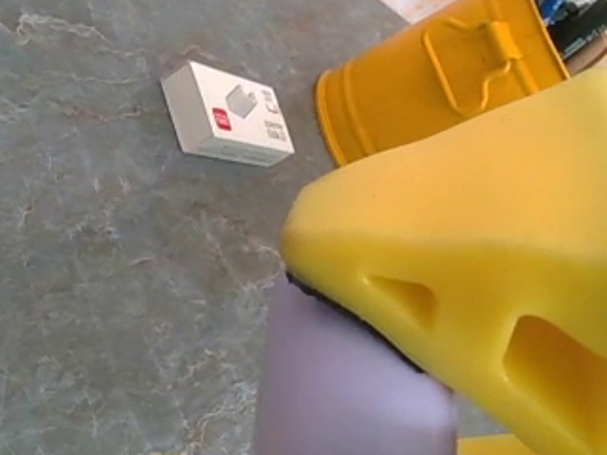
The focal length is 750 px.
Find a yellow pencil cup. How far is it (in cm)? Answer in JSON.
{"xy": [482, 54], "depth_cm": 32.7}
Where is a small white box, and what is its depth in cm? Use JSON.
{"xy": [228, 118], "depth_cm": 27.0}
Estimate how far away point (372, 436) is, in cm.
6.9
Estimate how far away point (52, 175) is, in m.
0.207
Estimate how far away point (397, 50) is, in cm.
35.7
